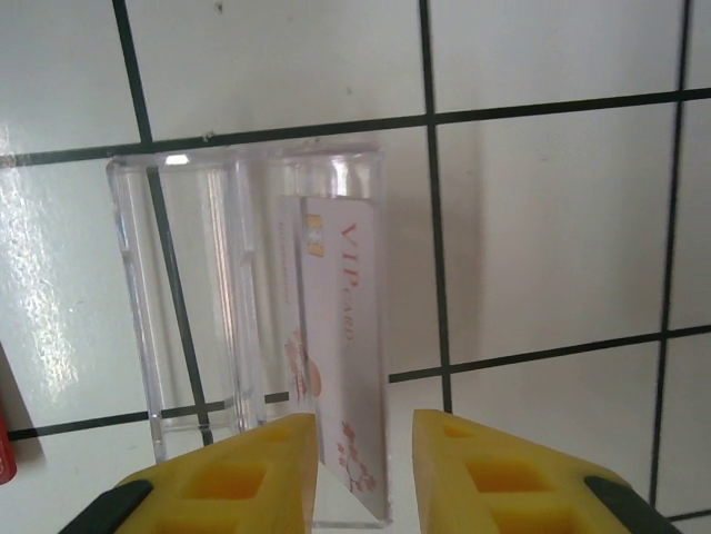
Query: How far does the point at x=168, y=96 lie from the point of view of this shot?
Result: From the lens, the point at x=168, y=96 is about 14.7 cm away.
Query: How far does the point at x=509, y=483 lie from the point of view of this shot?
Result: From the lens, the point at x=509, y=483 is about 7.1 cm away.
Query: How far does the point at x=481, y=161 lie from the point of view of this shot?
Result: From the lens, the point at x=481, y=161 is about 16.5 cm away.
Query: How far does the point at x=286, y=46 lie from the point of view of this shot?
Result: From the lens, the point at x=286, y=46 is about 14.8 cm away.
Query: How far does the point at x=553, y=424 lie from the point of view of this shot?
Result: From the lens, the point at x=553, y=424 is about 19.5 cm away.
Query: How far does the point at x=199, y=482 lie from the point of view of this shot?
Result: From the lens, the point at x=199, y=482 is about 6.7 cm away.
